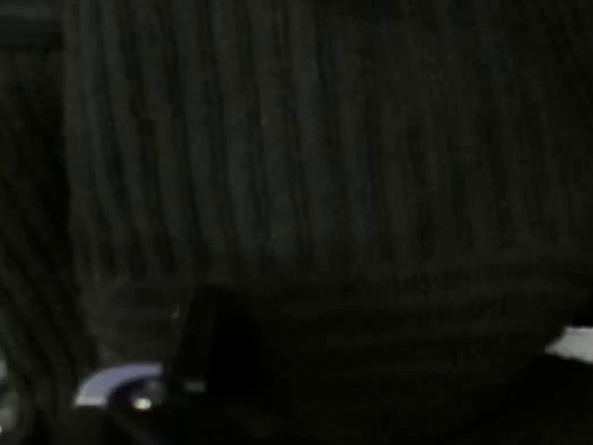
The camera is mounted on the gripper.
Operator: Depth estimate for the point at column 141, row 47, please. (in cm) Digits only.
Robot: 16.2
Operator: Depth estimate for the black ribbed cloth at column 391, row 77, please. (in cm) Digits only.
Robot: 16.0
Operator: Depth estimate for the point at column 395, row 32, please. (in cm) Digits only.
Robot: 16.3
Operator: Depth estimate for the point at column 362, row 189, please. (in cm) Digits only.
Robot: 15.7
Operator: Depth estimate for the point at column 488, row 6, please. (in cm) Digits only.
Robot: 16.7
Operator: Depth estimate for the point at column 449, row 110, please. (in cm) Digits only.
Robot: 16.1
